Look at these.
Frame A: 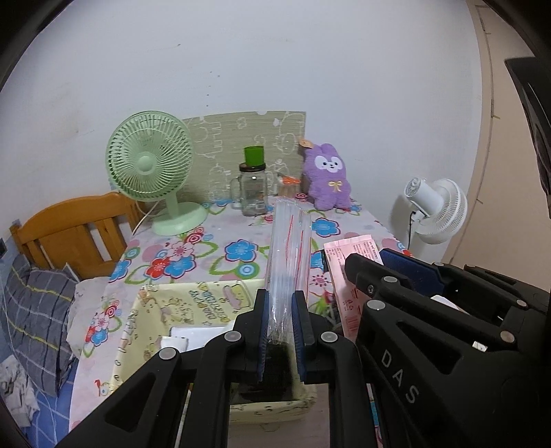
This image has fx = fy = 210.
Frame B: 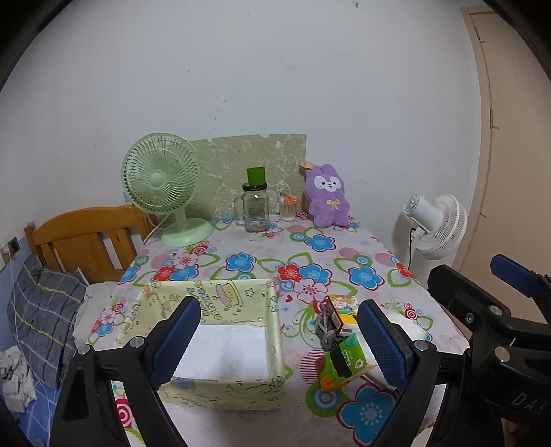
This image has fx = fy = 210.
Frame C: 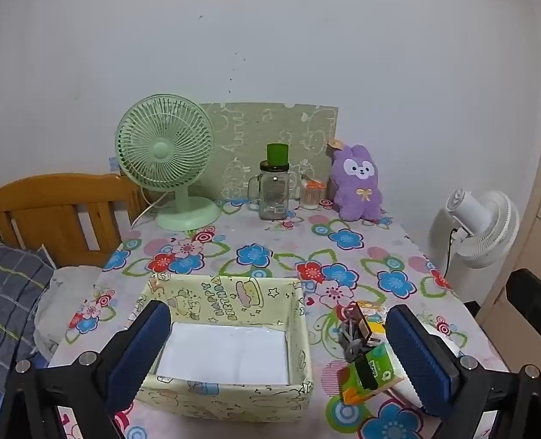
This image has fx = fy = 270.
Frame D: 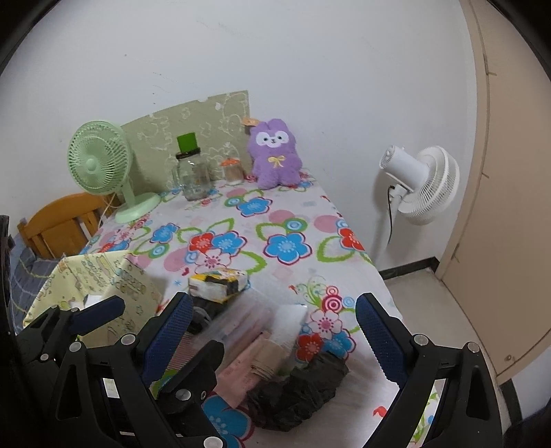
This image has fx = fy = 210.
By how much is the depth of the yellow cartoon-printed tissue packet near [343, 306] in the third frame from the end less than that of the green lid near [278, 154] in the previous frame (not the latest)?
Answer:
12.9in
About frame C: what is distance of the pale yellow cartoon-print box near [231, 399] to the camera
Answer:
approx. 7.8in
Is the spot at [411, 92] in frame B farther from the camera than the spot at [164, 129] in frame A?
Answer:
yes
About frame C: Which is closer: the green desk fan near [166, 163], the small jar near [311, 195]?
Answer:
the green desk fan
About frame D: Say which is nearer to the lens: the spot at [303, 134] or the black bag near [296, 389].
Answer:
the black bag near [296, 389]
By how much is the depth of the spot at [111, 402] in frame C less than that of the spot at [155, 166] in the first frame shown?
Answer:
12.5in
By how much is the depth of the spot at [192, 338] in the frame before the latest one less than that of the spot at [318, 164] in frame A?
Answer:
10.3in
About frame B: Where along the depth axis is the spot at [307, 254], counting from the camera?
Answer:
approx. 20.4in
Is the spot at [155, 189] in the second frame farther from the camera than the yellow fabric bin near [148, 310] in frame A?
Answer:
yes
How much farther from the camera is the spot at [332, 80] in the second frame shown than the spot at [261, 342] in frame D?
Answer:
13.6in
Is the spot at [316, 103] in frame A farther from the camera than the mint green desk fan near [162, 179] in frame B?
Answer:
yes
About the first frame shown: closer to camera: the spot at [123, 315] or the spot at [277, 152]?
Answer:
the spot at [123, 315]
